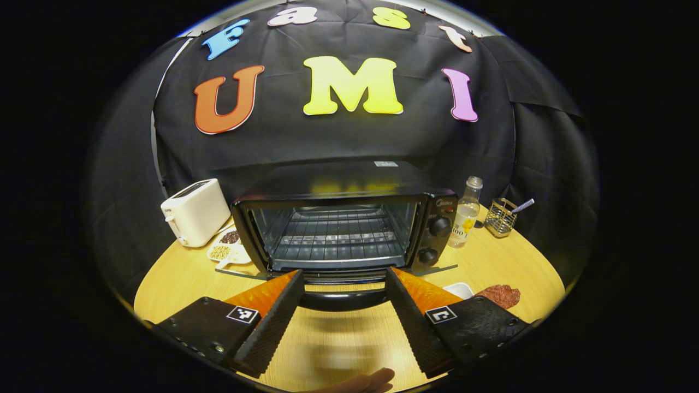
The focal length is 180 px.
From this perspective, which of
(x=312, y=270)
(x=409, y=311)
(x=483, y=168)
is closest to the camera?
(x=409, y=311)

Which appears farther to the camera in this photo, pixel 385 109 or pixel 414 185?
pixel 385 109

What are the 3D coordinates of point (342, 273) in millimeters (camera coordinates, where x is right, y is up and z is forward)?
(-9, -141, 272)

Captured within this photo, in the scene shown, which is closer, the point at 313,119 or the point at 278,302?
the point at 278,302

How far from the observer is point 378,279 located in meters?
0.272

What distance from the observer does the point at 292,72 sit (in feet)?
1.355

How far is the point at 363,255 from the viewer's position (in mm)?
294

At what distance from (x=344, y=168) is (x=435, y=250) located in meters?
0.233

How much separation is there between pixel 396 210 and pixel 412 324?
26.6 cm

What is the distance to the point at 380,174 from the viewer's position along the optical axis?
0.931ft

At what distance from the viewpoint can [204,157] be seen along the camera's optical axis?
44.9 cm

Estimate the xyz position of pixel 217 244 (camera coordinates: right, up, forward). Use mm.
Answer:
(-332, -130, 338)

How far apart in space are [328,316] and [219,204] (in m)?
0.464

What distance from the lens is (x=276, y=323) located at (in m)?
0.070

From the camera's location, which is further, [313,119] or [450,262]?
[313,119]

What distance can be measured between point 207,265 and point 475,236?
685 mm

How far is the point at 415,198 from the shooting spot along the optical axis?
0.687 feet

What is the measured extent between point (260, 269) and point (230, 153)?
1.470ft

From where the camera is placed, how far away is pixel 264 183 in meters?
0.268

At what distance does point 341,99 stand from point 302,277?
55.4 cm

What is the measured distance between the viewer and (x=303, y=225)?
0.380 metres

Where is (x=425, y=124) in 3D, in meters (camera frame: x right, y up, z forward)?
(0.269, 0.297, 0.512)

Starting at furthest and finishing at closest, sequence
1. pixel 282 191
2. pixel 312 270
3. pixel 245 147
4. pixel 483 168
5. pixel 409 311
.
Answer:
pixel 483 168 → pixel 245 147 → pixel 312 270 → pixel 282 191 → pixel 409 311
